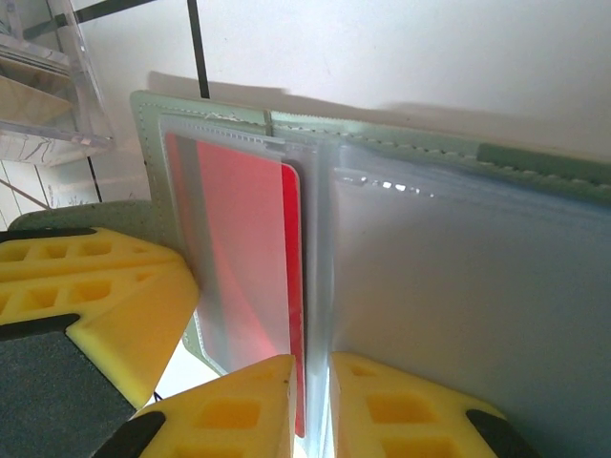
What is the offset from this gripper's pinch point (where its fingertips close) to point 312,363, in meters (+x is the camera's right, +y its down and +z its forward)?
(0.000, -0.001, 0.005)

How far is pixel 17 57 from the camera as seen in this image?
0.434 ft

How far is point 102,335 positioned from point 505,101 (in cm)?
9.9

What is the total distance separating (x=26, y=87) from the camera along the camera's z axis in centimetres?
13.7

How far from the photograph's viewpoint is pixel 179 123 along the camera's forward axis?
0.104 m

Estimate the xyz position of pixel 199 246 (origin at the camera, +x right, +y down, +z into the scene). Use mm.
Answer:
(-34, 4, 120)

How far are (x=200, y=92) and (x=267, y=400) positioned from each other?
8.0cm

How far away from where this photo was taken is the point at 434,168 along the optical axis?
6.1 centimetres

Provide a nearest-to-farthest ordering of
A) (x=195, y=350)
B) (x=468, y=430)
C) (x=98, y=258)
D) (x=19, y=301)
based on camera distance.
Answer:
(x=468, y=430) < (x=19, y=301) < (x=98, y=258) < (x=195, y=350)

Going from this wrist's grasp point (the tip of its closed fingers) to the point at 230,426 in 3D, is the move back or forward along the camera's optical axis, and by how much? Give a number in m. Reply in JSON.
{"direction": "back", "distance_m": 0.021}

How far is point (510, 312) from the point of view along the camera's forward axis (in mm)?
61

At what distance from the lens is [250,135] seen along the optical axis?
0.086m

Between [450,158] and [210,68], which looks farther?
[210,68]

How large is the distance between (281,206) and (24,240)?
3.72 inches

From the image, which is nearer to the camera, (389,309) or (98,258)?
(389,309)

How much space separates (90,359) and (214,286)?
0.040 metres

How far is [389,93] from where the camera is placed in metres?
0.067

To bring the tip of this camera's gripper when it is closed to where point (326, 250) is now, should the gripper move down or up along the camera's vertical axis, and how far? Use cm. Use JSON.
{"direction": "up", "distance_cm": 3.1}

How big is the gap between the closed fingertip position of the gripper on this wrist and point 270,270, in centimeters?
2.7

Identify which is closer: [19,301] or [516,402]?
[516,402]

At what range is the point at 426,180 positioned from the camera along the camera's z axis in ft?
0.206

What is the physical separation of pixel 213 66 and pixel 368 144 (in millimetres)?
51

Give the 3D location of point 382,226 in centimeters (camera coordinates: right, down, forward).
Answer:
(1.4, -0.1, 7.1)

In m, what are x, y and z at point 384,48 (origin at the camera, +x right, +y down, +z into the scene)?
(0.014, -0.032, 0.064)

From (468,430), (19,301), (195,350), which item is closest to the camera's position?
(468,430)

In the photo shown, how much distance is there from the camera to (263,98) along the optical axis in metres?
0.087

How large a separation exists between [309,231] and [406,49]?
0.040m
